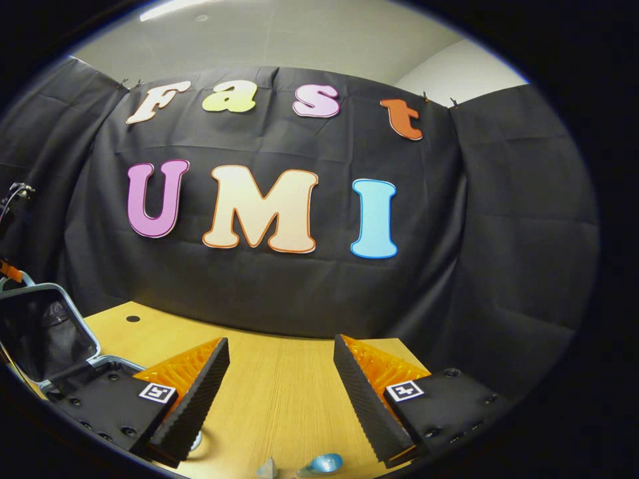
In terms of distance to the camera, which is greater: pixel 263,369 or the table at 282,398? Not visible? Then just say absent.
pixel 263,369
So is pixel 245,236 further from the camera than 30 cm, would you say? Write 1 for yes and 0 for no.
1
